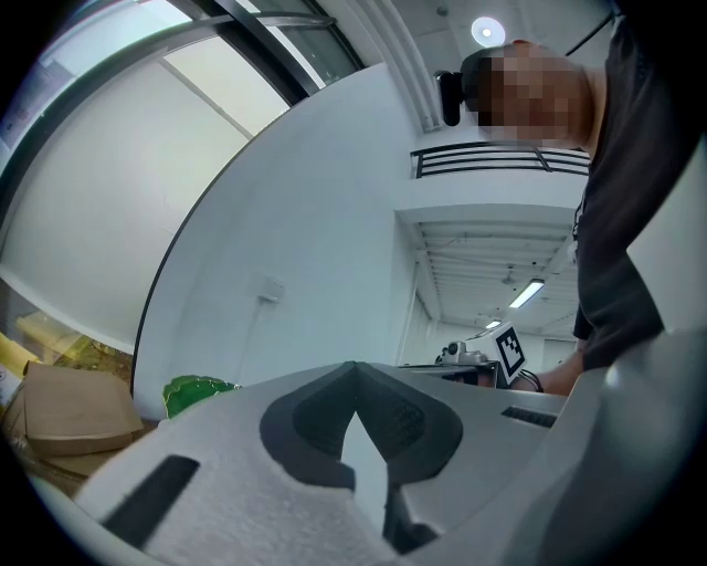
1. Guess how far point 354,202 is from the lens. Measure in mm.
1034 mm
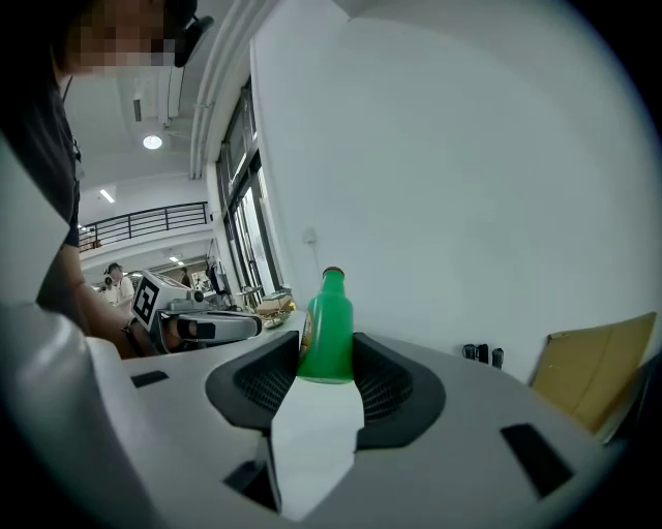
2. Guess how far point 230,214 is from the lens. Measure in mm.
3219 mm
